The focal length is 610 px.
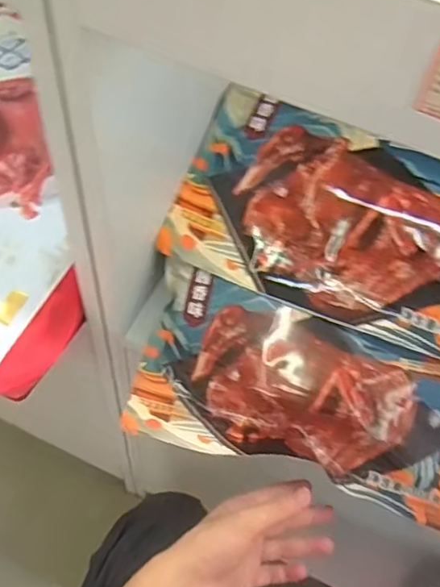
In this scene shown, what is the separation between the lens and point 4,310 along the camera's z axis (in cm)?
54.4

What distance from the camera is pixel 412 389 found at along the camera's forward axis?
51.8 centimetres

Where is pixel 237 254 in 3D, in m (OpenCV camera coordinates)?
(0.016, -0.036, 0.559)

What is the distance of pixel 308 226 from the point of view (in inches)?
21.30

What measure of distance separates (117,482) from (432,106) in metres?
0.977

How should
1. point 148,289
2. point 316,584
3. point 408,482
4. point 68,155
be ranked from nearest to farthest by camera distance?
point 68,155 → point 408,482 → point 148,289 → point 316,584

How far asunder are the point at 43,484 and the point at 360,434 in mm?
749

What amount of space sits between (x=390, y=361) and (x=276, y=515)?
0.163 meters

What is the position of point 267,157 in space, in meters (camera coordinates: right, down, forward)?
(0.043, -0.122, 0.552)

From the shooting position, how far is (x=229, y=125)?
0.576 meters

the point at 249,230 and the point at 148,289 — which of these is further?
the point at 148,289

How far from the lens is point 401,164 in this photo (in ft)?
1.721

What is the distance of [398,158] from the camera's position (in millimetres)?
527

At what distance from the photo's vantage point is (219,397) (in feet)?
1.817

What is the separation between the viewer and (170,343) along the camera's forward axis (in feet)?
1.875

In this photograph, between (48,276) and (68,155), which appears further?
(48,276)

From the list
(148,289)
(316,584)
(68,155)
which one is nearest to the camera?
(68,155)

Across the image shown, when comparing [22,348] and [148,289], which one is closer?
[22,348]

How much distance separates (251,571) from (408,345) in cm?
23.5

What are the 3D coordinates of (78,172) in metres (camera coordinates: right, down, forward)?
(-0.096, -0.082, 0.416)

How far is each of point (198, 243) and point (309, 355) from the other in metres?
0.142

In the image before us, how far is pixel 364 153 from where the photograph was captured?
1.748 ft

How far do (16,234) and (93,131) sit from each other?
8.96 inches
